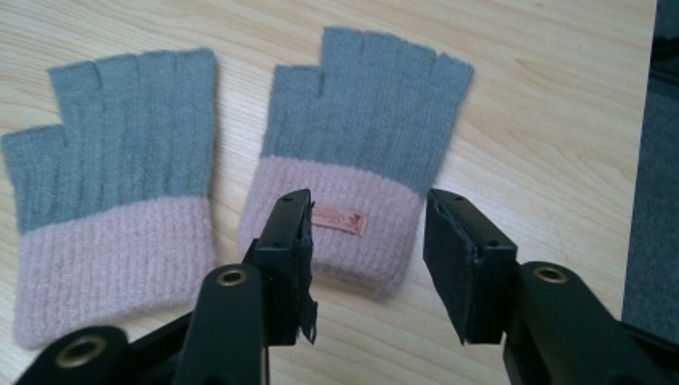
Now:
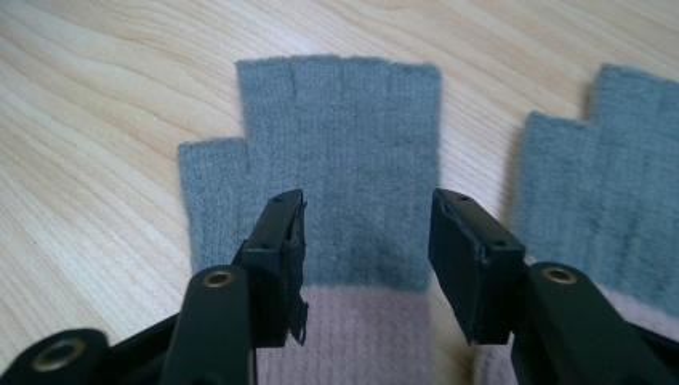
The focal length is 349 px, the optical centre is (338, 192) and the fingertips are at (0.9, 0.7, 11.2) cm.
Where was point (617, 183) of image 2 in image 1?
[334, 100]
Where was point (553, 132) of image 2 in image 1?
[290, 75]
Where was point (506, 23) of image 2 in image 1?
[266, 13]
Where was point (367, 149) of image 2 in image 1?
[158, 113]
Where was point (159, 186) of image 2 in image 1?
out of view
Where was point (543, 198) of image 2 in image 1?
[285, 119]
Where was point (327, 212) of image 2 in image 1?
[124, 158]
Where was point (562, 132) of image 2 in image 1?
[296, 74]
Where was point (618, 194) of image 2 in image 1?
[335, 106]
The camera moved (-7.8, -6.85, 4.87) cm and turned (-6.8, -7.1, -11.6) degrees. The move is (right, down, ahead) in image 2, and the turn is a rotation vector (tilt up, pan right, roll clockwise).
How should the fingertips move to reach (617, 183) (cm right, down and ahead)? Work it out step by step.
In image 1: (334, 100)
Lens distortion: small
Corrected for the turn = (334, 100) rotated by (6.8, 7.1, 11.6) degrees = (402, 59)
Disparity in x = 402 - 617 = -215 px
Pixels from centre = 402 - 338 = 64 px
Depth = (focal length * move right - pixels from centre * move ahead) / disparity = (349 * (-7.8) - 64 * 4.87) / (-215) = (-2722.2 - 311.68) / (-215) = -3033.88 / (-215) = 14.1 cm
Right of the camera = (x - centre x) * depth / focal length = (617 - 338) * 14.1 / 349 = 11.3 cm
Down from the camera = (y - centre y) * depth / focal length = (183 - 192) * 14.1 / 349 = -0.4 cm
Offset = (right, down, depth) - fingertips = (11.3, -0.4, 14.1) - (0.9, 0.7, 11.2) = (10.4, -1.1, 2.9) cm
Is that point where the fingertips would close? no
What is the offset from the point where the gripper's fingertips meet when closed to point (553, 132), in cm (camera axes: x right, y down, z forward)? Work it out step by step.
In image 1: (290, 75)
Lens distortion: small
Corrected for the turn = (290, 75) rotated by (6.8, 7.1, 11.6) degrees = (362, 24)
Disparity in x = 362 - 553 = -191 px
Pixels from centre = 362 - 338 = 24 px
Depth = (focal length * move right - pixels from centre * move ahead) / disparity = (349 * (-7.8) - 24 * 4.87) / (-191) = (-2722.2 - 116.88) / (-191) = -2839.08 / (-191) = 14.9 cm
Right of the camera = (x - centre x) * depth / focal length = (553 - 338) * 14.9 / 349 = 9.2 cm
Down from the camera = (y - centre y) * depth / focal length = (132 - 192) * 14.9 / 349 = -2.6 cm
Offset = (right, down, depth) - fingertips = (9.2, -2.6, 14.9) - (0.9, 0.7, 11.2) = (8.3, -3.3, 3.7) cm
Is that point where the fingertips would close? no
